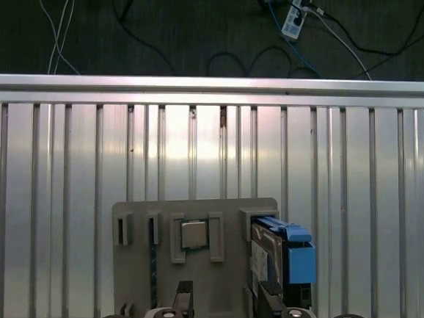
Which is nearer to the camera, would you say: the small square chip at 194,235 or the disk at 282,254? The disk.
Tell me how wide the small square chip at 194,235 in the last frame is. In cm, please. Maybe 3.1 cm.
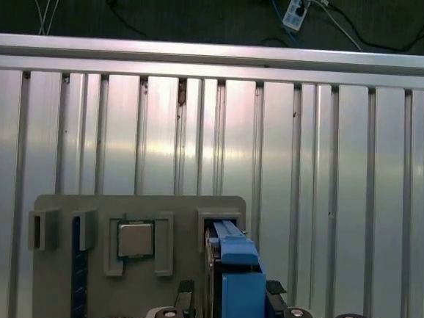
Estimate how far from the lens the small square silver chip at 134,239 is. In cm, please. Roughly 27.5 cm.
